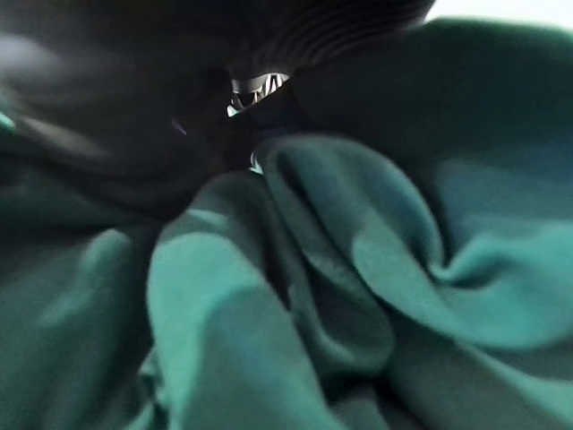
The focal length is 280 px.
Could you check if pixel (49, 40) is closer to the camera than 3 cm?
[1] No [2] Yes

[1]

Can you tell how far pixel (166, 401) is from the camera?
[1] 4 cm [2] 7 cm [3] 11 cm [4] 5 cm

[2]

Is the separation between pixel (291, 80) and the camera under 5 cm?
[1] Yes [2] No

[2]

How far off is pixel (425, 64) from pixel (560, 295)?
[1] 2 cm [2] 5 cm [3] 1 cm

[2]

